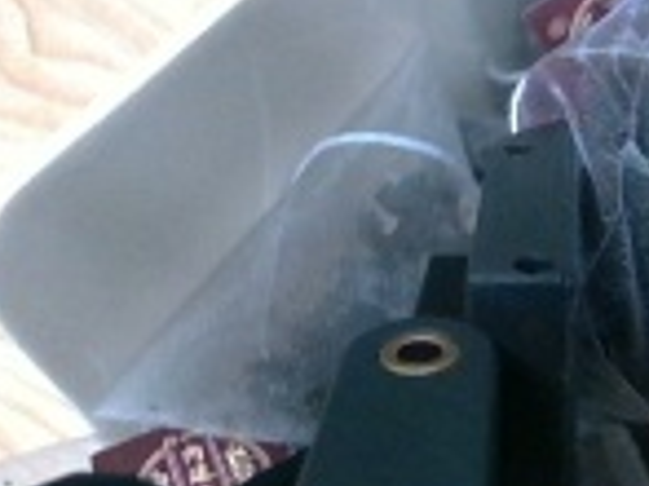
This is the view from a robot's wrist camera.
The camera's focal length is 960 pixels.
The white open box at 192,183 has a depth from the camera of 11 centimetres.
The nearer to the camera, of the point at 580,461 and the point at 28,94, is the point at 580,461.
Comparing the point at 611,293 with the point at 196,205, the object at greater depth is the point at 196,205.
